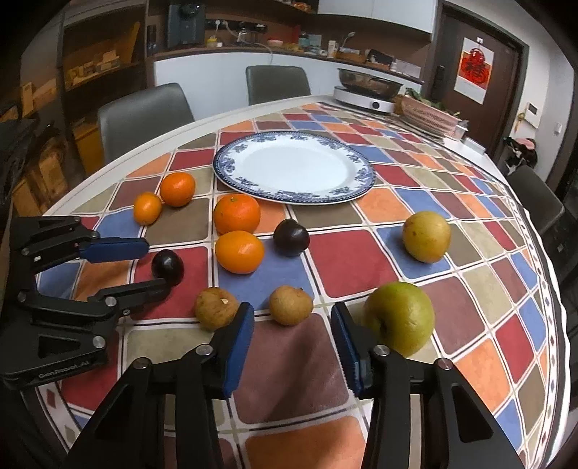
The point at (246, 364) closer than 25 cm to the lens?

yep

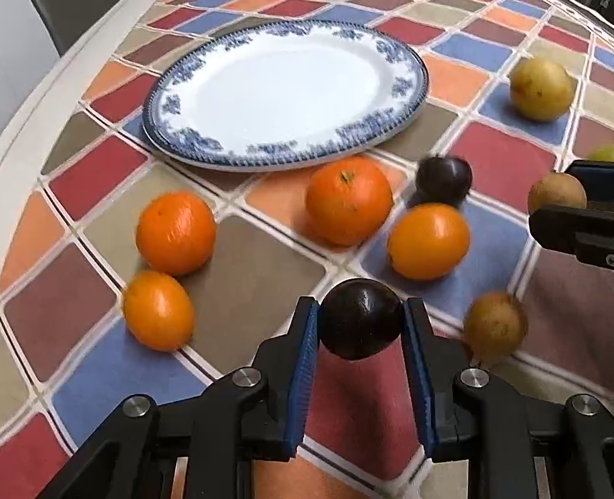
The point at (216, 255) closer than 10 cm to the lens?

nope

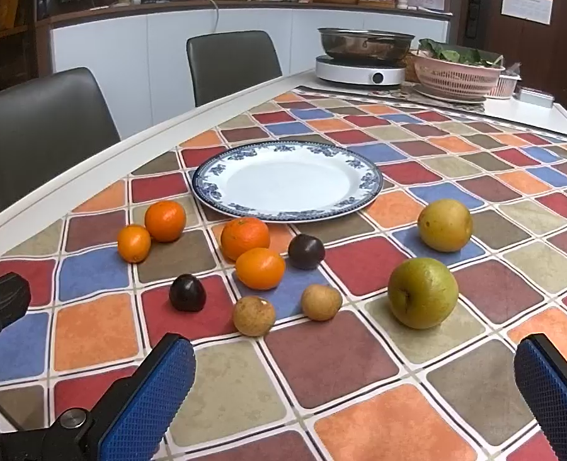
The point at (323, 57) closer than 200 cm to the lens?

yep

